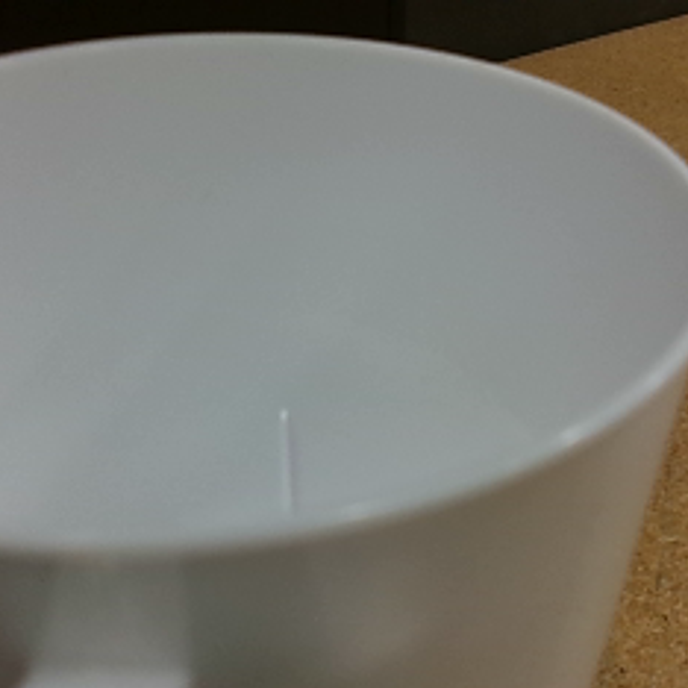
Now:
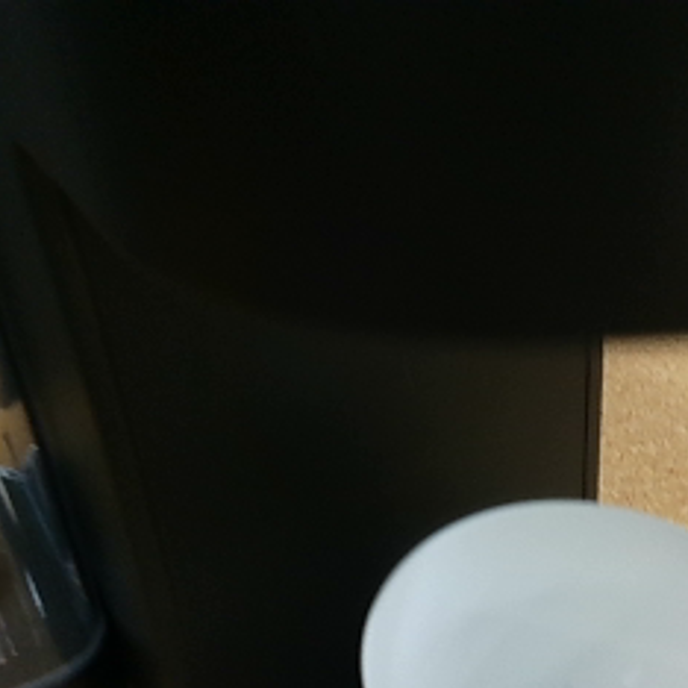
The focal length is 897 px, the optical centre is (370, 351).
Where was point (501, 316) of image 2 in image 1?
moved
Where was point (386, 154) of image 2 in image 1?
out of view
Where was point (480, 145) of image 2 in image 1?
out of view
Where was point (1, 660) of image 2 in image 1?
out of view
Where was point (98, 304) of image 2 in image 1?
out of view
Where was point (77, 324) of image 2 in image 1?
out of view
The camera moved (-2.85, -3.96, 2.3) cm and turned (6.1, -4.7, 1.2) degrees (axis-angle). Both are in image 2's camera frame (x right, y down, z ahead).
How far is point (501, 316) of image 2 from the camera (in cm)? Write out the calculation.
Match in image 1: it moved, so can't triangulate
Depth ≈ 6.8 cm
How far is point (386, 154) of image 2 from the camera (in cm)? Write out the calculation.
Match in image 1: out of view, so can't triangulate
Depth ≈ 6.4 cm
